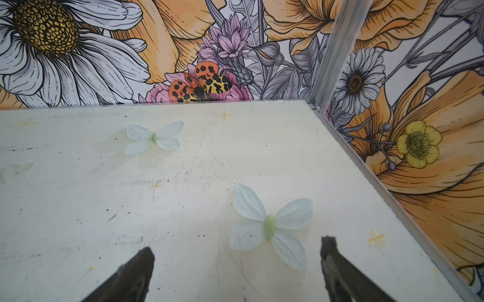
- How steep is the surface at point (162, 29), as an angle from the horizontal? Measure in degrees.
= 89
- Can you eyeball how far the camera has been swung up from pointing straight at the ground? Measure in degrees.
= 47
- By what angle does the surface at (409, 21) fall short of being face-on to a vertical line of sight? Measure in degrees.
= 89
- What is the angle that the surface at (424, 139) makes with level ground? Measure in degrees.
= 90
